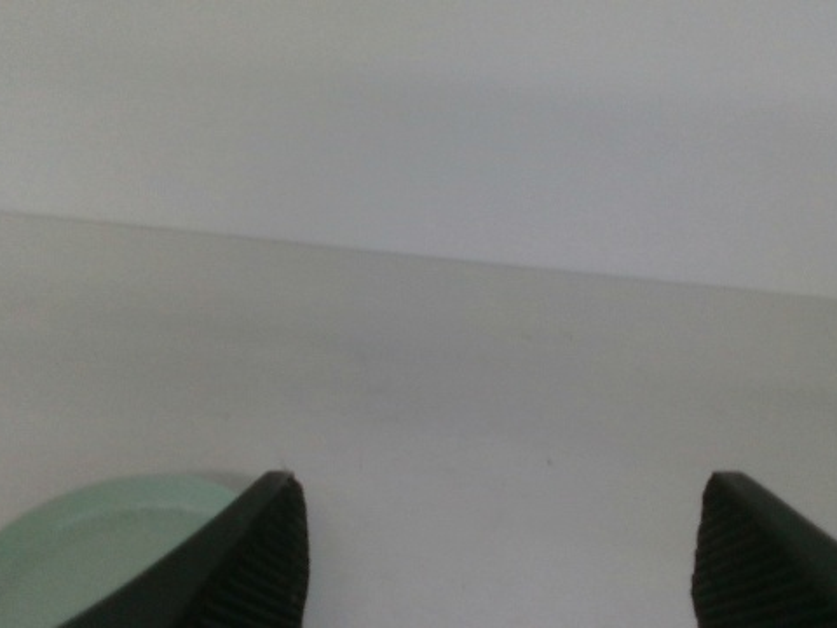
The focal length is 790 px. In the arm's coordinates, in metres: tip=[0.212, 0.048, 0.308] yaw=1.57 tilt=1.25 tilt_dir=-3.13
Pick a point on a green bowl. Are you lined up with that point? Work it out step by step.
Green bowl: at (84, 550)
Going straight down, the gripper lands: below the picture
Error right in the picture ≈ -0.232 m
Error up in the picture ≈ 0.196 m
Picture right, in the arm's axes = (cos(yaw), sin(yaw)) = (cos(1.57), sin(1.57)) = (0.001, 1.000)
Picture up, in the arm's axes = (-sin(yaw), cos(yaw)) = (-1.000, 0.001)
Move = error right × picture right + error up × picture up = -0.232 × (0.001, 1.000) + 0.196 × (-1.000, 0.001) = (-0.196, -0.232) m
Goal = tip + move = (0.212, 0.048) + (-0.196, -0.232) = (0.016, -0.184) m
Length of the move = √((-0.196)² + (-0.232)²) = 0.304 m
Lined up (within 0.02 m)? 0.304 ≥ 0.02, so no
